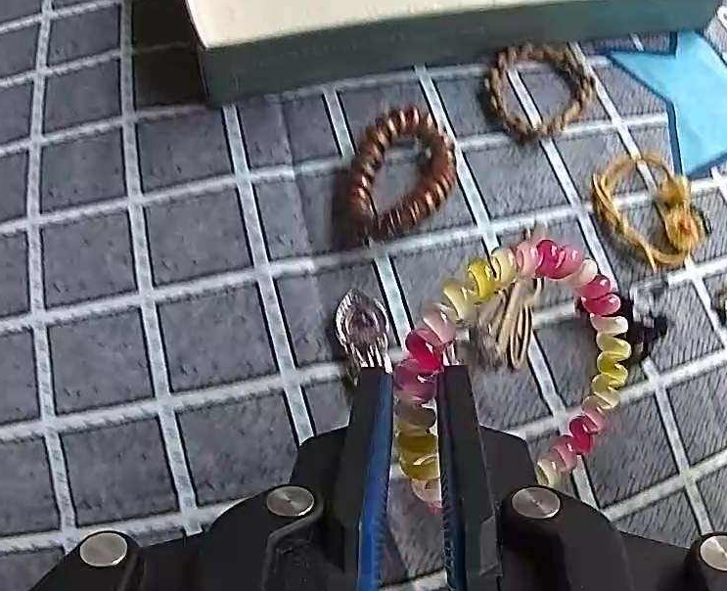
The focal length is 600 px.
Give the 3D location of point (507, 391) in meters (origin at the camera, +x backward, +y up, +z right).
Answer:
(-0.205, -0.034, 0.049)

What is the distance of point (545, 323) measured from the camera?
0.216 metres

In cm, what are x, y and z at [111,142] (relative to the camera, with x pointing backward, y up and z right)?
(-22.5, 5.9, -10.4)

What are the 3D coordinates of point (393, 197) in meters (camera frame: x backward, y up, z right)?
(-0.229, 0.037, 0.012)

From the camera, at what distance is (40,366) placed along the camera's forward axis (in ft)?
0.627

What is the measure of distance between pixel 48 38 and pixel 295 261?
16.9 centimetres

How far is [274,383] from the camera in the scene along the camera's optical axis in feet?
0.650

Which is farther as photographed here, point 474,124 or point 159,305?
point 474,124

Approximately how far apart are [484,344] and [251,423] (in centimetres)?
8.4

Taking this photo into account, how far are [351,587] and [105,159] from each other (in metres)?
0.204

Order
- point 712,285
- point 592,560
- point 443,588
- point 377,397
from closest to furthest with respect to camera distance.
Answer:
point 592,560 → point 377,397 → point 443,588 → point 712,285

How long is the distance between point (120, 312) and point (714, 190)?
10.31 inches

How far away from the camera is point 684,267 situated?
23.2 cm

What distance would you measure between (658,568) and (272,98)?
0.223 meters

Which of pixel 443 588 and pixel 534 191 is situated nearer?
pixel 443 588

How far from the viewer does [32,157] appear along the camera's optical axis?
21.9cm

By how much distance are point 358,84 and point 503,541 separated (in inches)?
8.34

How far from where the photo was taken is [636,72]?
271 millimetres

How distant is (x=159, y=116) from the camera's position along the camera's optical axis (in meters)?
0.231

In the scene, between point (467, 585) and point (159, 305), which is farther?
point (159, 305)

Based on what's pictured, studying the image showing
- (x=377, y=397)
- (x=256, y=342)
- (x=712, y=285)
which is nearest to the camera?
(x=377, y=397)

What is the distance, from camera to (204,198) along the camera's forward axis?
220 millimetres

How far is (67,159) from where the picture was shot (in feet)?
0.722
